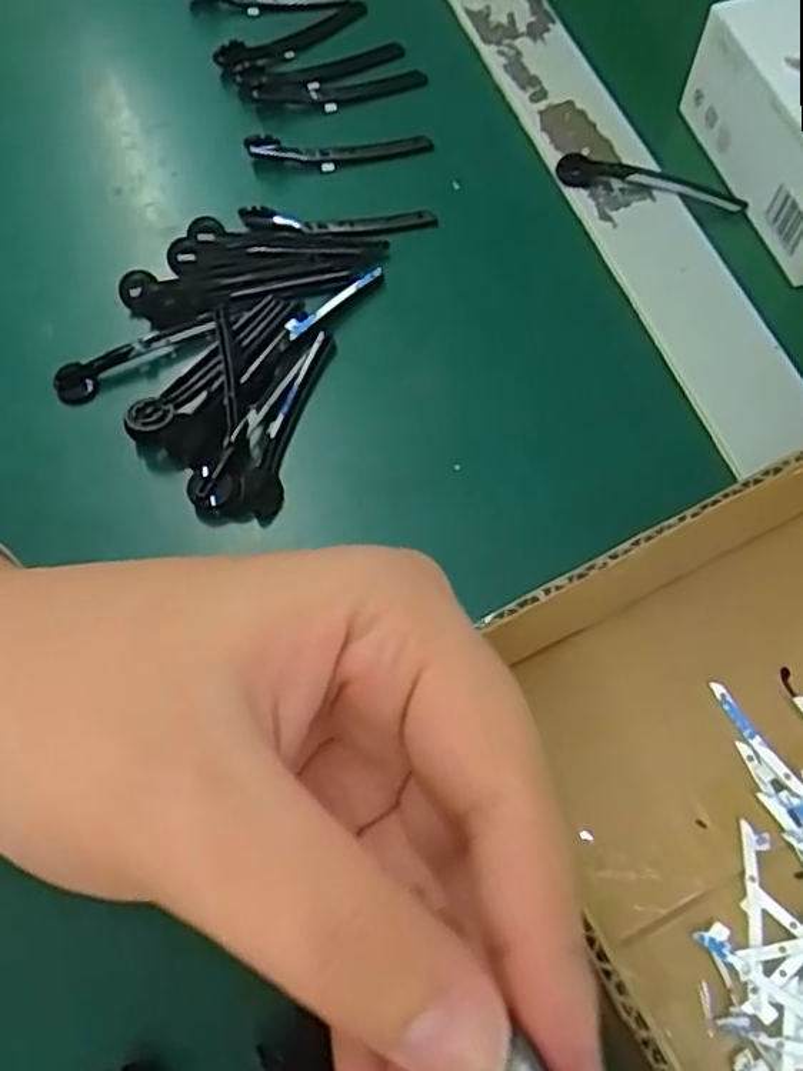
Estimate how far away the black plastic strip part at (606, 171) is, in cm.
32.2
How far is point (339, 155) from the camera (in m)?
0.324
